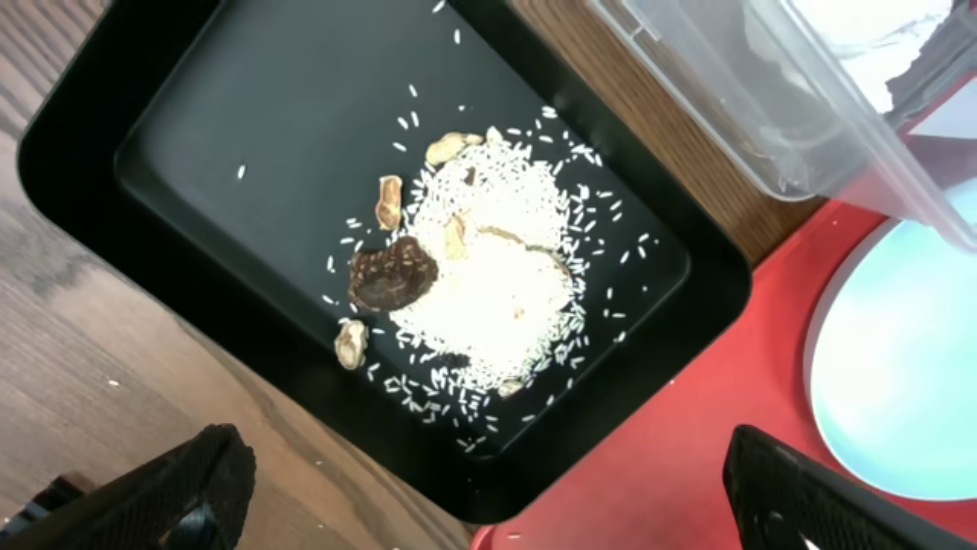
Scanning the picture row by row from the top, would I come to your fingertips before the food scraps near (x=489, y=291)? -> no
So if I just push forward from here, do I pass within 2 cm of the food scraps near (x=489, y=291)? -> no
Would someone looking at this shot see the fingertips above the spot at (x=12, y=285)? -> no
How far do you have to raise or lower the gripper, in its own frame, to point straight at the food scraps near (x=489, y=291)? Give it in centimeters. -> 4.3 cm down
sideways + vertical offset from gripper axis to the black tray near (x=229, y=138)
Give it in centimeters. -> 12.1 cm left, then 2.9 cm up
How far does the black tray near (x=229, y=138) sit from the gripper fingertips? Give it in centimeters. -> 20.6 cm
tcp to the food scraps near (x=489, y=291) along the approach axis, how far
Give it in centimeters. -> 14.7 cm
